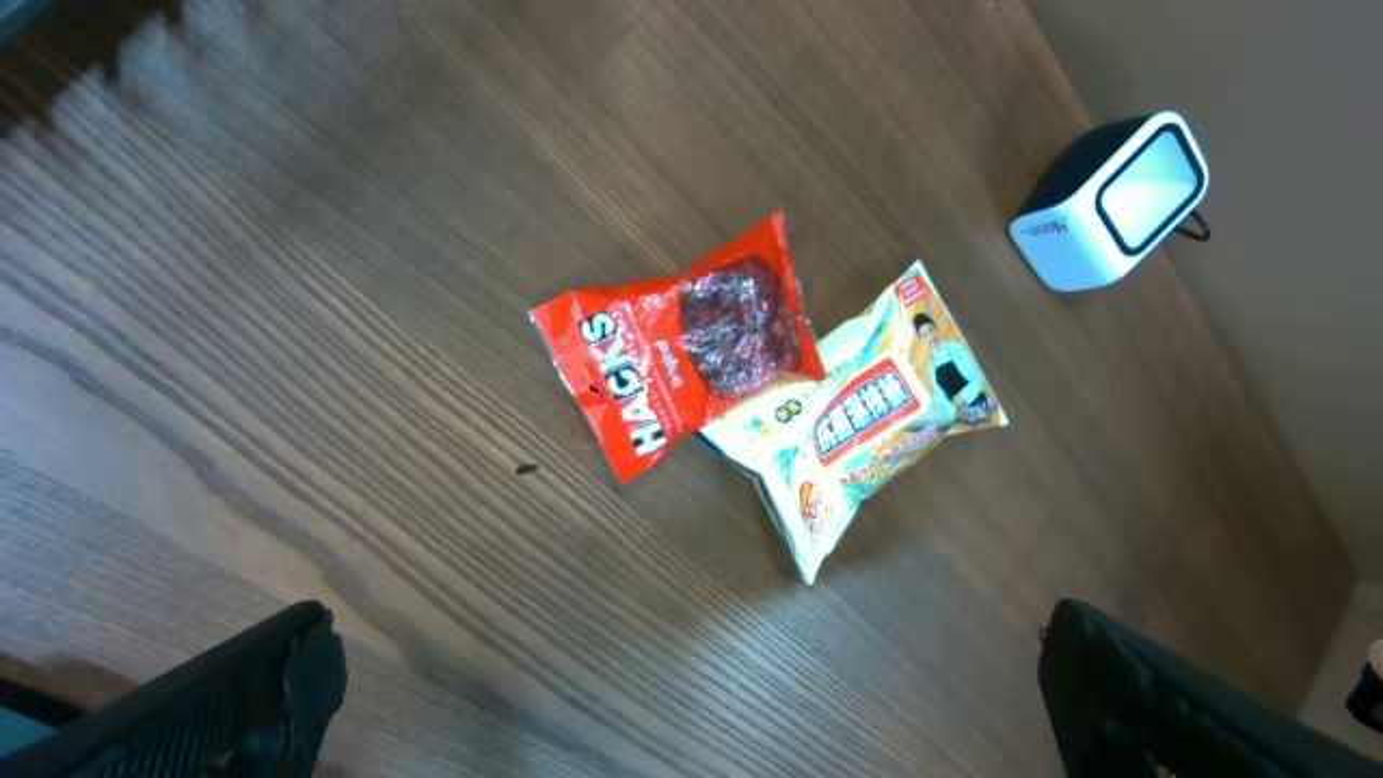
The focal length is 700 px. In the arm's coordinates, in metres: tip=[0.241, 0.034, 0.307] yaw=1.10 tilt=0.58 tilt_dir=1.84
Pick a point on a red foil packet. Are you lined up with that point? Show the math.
Red foil packet: at (670, 344)
Spot straight below the gripper: (434, 408)
Gap right in the picture: about 0.127 m
Gap up in the picture: about 0.037 m
Picture right, in the arm's axes = (cos(yaw), sin(yaw)) = (cos(1.10), sin(1.10)) = (0.454, 0.891)
Picture up, in the arm's axes = (-sin(yaw), cos(yaw)) = (-0.891, 0.454)
Move = gap right * picture right + gap up * picture up = 0.127 * (0.454, 0.891) + 0.037 * (-0.891, 0.454) = (0.025, 0.130) m
Target = tip + move = (0.241, 0.034) + (0.025, 0.130) = (0.266, 0.164) m
Length of the move = sqrt(0.025^2 + 0.130^2) = 0.132 m
Lined up (within 0.02 m)? 0.132 >= 0.02, so no
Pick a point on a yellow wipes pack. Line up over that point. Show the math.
Yellow wipes pack: at (824, 435)
Spot straight below the gripper: (434, 408)
Gap right in the picture: about 0.243 m
Gap up in the picture: about -0.023 m
Picture right, in the arm's axes = (cos(yaw), sin(yaw)) = (cos(1.10), sin(1.10)) = (0.454, 0.891)
Picture up, in the arm's axes = (-sin(yaw), cos(yaw)) = (-0.891, 0.454)
Move = gap right * picture right + gap up * picture up = 0.243 * (0.454, 0.891) + (-0.023) * (-0.891, 0.454) = (0.131, 0.206) m
Target = tip + move = (0.241, 0.034) + (0.131, 0.206) = (0.372, 0.240) m
Length of the move = sqrt(0.131^2 + 0.206^2) = 0.244 m
Lined up to begin with (within 0.02 m)? 0.244 >= 0.02, so no
